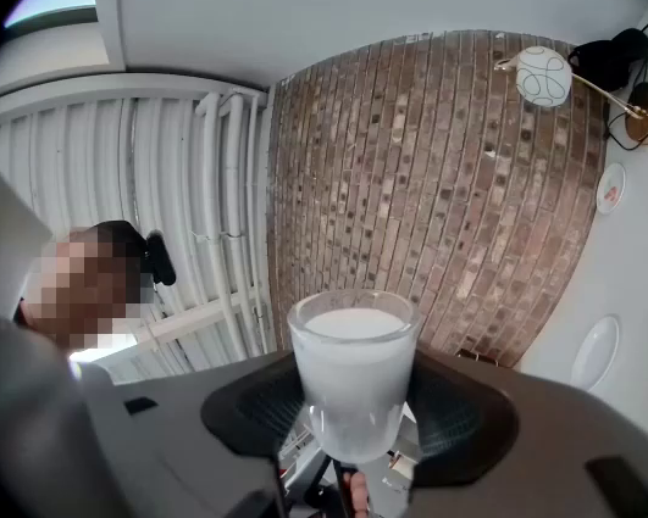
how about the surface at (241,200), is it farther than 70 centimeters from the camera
Yes.
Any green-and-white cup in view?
No.
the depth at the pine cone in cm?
The camera can't see the pine cone from here.
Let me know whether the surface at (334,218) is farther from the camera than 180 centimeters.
No.
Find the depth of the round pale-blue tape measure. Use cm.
I can't answer that: there isn't a round pale-blue tape measure in the photo.
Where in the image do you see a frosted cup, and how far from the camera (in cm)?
(354,356), 6.2 centimeters
